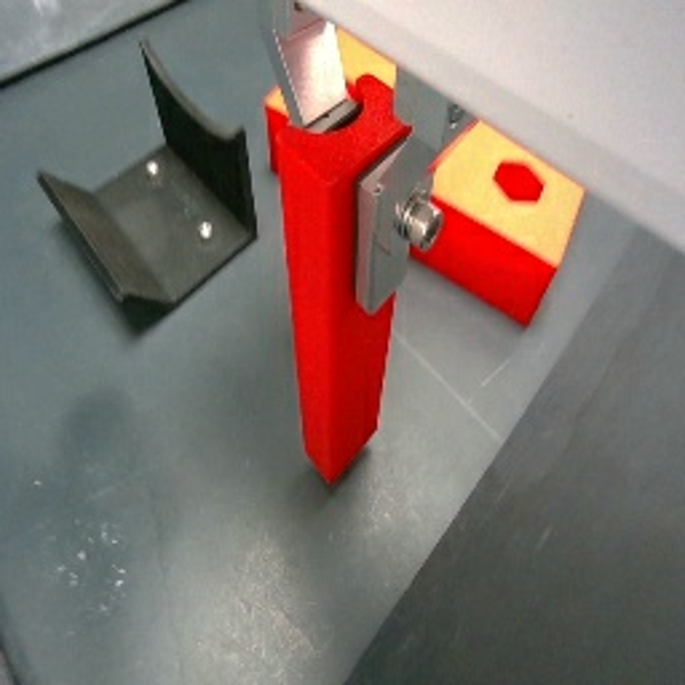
Q1. What's the depth to the point at 244,375 in cm?
A1. 27.4

Q2. Compute the depth of the point at 268,646 in camera coordinates. Report lengths in cm.
A2. 20.8

Q3. distance camera the point at 49,247
Report lengths in cm.
A3. 31.8

